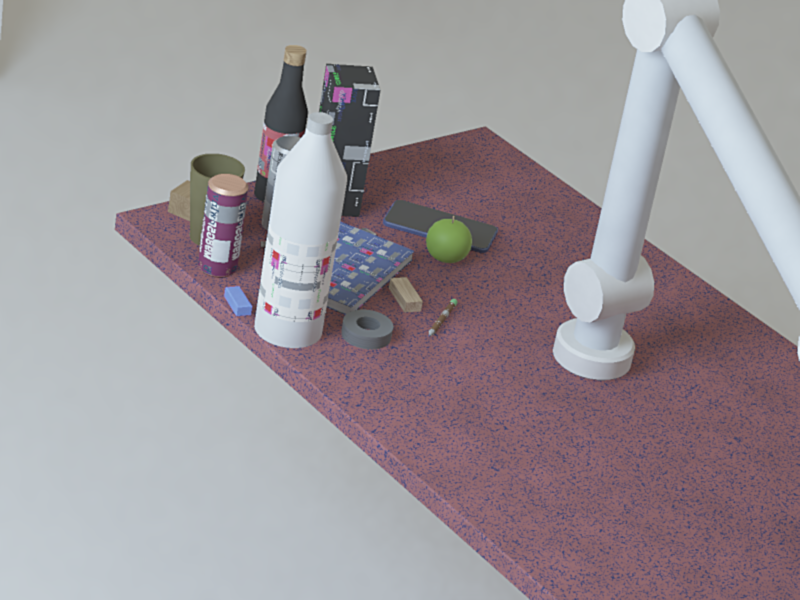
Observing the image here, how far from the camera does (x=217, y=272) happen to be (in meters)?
3.03

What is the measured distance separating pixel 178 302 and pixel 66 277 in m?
0.21

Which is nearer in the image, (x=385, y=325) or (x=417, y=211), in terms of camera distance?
(x=385, y=325)

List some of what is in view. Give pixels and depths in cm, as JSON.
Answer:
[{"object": "block", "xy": [238, 301], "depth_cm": 296.6}]

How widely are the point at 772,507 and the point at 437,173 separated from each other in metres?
0.84

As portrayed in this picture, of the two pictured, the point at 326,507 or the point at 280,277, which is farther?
the point at 326,507

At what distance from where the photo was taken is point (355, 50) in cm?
523.1

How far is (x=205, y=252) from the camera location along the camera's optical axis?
3.02m

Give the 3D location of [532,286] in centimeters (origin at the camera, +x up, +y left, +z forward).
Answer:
(1.9, -18.3, 314.6)

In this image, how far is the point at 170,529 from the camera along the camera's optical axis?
11.927 ft

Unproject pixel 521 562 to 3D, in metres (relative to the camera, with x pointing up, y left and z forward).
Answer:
(-0.302, -0.140, 2.616)

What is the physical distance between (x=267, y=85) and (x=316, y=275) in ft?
7.20

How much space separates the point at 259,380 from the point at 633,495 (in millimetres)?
1379

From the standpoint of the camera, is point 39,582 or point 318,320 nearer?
point 318,320

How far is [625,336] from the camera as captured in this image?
3005mm

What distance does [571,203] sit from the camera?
132.56 inches

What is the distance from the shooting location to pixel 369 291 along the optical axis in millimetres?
3040

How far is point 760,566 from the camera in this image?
8.795ft
